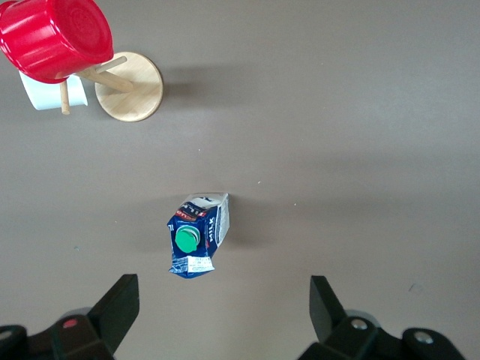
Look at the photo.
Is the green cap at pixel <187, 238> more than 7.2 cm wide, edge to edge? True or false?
False
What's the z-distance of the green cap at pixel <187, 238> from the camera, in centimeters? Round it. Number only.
39
